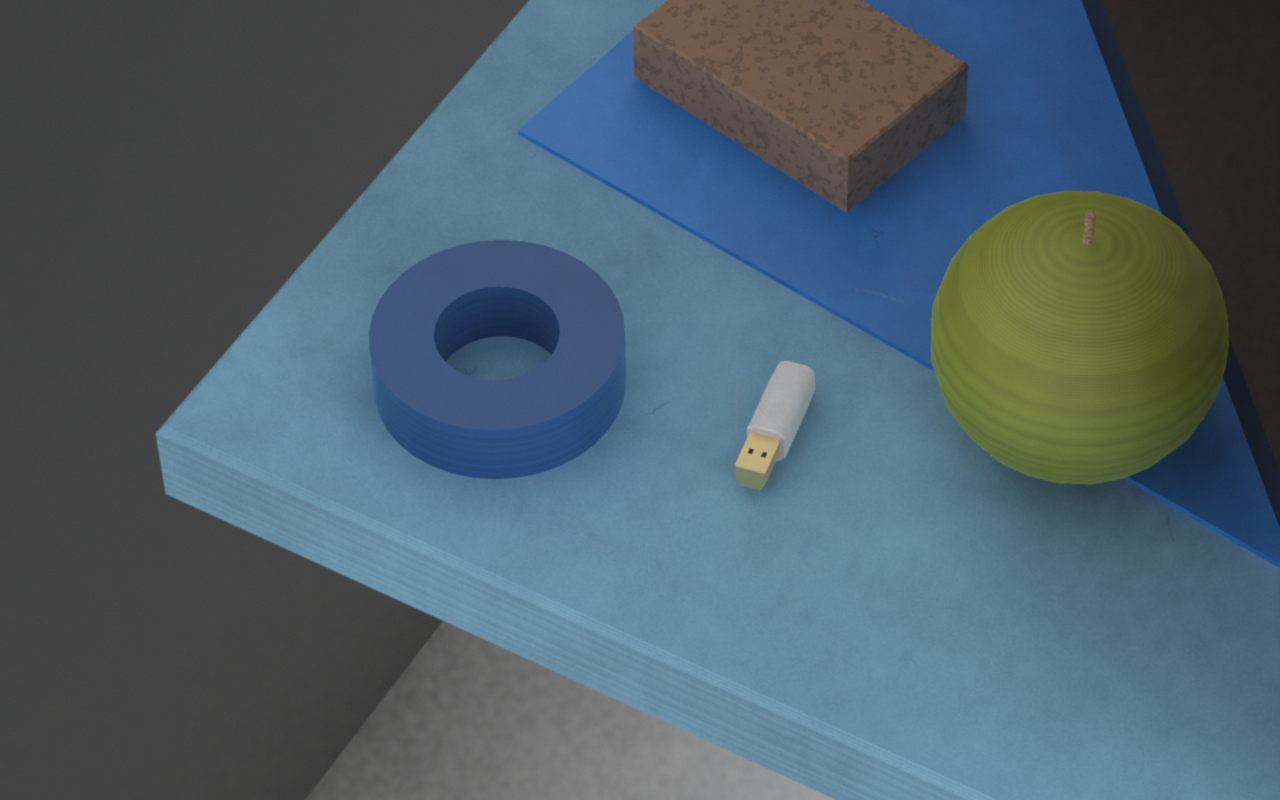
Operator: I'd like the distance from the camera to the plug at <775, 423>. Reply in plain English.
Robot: The z-distance from the camera to the plug at <775, 423> is 1001 mm.
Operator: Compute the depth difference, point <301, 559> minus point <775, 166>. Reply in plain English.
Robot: The depth gap between point <775, 166> and the farther point <301, 559> is 887 mm.
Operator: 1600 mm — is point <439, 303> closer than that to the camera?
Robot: Yes.
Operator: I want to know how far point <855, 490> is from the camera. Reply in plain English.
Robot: In this image, the depth of point <855, 490> is roughly 1001 mm.
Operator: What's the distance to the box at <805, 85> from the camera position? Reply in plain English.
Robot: The distance from the camera to the box at <805, 85> comes out to 1064 mm.
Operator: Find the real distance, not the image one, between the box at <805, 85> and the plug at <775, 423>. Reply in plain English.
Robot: The distance of the box at <805, 85> from the plug at <775, 423> is about 111 mm.
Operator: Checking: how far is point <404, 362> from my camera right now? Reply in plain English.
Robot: The estimated depth of point <404, 362> from the camera is 1006 mm.
